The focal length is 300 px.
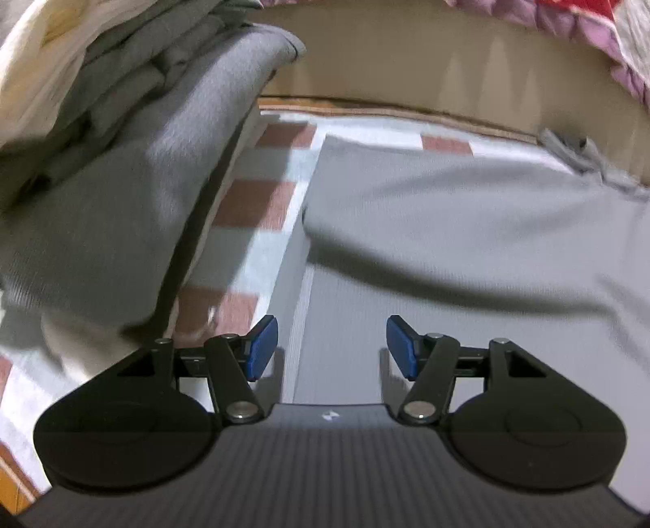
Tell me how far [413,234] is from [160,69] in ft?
0.734

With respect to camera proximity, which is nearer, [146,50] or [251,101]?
[146,50]

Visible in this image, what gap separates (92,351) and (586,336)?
355mm

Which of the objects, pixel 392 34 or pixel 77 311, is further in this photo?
pixel 392 34

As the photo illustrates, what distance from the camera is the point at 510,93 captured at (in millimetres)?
339

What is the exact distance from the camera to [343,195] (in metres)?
0.283

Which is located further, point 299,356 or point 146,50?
point 299,356

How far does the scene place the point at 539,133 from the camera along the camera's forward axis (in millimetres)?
363

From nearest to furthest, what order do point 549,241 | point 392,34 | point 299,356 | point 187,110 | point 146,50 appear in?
point 146,50 → point 187,110 → point 299,356 → point 549,241 → point 392,34

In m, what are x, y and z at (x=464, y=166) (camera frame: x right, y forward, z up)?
(0.157, 0.320, 0.110)

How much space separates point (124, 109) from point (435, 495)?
19.0 centimetres

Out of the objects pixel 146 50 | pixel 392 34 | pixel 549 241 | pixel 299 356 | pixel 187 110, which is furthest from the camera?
pixel 392 34

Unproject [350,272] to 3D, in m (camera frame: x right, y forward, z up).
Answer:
(0.017, 0.232, -0.008)

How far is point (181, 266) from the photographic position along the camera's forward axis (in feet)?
0.638

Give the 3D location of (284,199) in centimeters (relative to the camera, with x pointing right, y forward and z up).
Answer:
(-4.3, 29.3, 6.1)

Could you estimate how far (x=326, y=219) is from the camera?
256 mm

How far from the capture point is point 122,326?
0.138 meters

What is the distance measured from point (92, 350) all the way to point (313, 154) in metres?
0.297

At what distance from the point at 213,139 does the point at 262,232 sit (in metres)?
0.112

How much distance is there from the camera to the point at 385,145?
35.2 cm

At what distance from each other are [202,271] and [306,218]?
0.319ft

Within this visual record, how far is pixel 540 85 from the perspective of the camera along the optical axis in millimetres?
308

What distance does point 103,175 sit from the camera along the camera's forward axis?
0.123 meters
